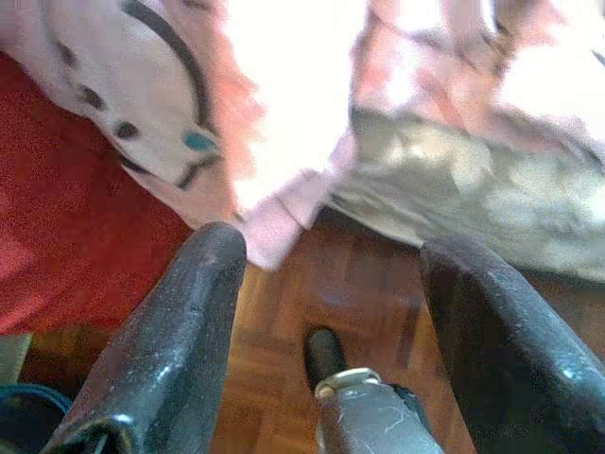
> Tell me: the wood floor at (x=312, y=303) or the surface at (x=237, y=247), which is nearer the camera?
Closer: the surface at (x=237, y=247)
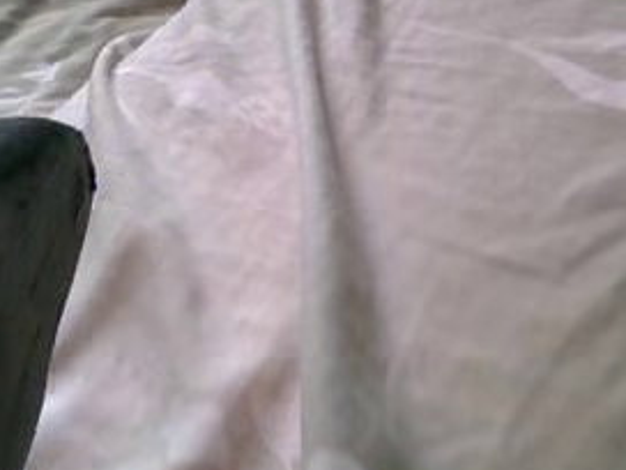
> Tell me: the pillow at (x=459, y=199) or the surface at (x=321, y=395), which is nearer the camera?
Closer: the surface at (x=321, y=395)
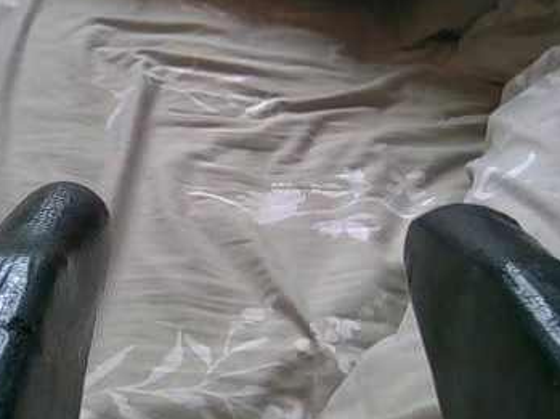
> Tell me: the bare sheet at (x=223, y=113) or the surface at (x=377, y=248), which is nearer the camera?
Closer: the surface at (x=377, y=248)
